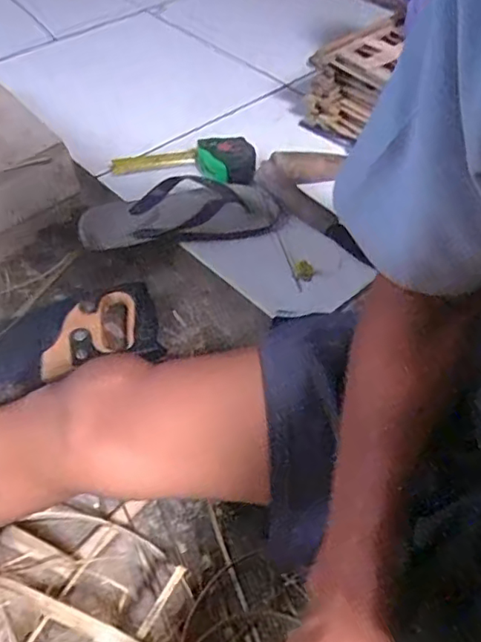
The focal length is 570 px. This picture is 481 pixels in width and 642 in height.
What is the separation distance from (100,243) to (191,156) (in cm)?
21.5

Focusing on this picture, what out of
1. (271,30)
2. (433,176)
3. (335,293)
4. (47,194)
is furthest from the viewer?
(271,30)

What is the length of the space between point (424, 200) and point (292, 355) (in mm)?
224

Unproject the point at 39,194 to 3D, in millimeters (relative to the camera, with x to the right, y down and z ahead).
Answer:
(-280, -177, 786)

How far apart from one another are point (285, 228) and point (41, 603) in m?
0.50

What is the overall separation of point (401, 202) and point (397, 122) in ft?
0.14

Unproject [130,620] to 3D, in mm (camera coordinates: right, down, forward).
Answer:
(-97, 263, 497)

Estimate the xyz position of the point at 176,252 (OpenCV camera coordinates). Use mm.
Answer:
(-81, -86, 715)

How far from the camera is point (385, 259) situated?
0.35m

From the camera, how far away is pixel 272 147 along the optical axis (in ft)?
2.88

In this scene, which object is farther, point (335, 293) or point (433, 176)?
point (335, 293)

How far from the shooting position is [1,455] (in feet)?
1.51

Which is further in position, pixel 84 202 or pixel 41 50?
pixel 41 50

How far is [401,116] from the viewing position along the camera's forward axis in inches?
12.03

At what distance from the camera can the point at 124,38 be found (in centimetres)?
109.8

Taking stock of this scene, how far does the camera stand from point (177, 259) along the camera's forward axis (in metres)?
0.72

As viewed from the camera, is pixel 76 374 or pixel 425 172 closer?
pixel 425 172

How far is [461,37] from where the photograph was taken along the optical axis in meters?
0.23

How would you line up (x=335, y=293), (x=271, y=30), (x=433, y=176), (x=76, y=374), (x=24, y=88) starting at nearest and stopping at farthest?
(x=433, y=176) → (x=76, y=374) → (x=335, y=293) → (x=24, y=88) → (x=271, y=30)

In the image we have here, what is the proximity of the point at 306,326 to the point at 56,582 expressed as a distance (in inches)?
12.16

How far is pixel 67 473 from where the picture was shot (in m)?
0.45

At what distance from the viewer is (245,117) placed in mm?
896

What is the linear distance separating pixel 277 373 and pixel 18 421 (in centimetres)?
22.2
